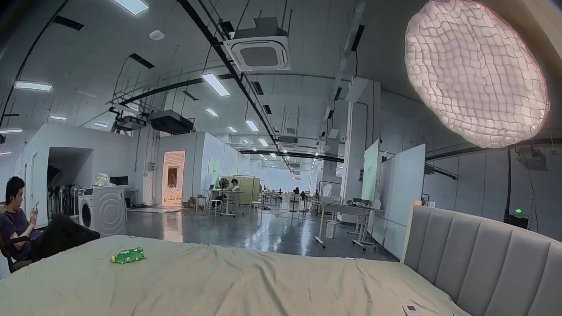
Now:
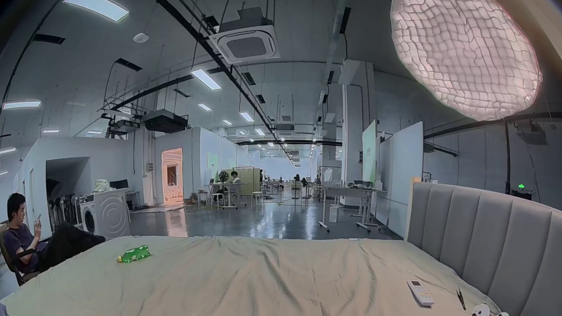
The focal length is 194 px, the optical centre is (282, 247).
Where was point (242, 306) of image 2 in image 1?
out of view
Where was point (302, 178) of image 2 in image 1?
[301, 192]
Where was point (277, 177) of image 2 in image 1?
[277, 189]
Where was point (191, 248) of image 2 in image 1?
[186, 256]
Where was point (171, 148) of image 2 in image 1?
[174, 150]
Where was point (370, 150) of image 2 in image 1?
[371, 168]
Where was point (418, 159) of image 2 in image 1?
[419, 182]
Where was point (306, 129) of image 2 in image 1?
[309, 143]
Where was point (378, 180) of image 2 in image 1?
[376, 199]
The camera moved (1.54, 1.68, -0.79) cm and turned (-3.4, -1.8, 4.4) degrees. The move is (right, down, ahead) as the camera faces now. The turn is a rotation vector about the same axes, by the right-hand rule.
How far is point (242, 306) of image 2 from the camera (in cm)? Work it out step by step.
Match in image 1: out of view, so can't triangulate
Depth by eye ≈ 47.2 cm
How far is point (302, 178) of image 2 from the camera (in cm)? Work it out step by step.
Match in image 1: (301, 192)
Lens distortion: small
Corrected for the turn = (301, 192) rotated by (3.4, 1.8, -4.4) degrees = (303, 178)
Shift in x = 303 - 302 = 1 px, too small to triangulate
Depth by eye ≈ 671.4 cm
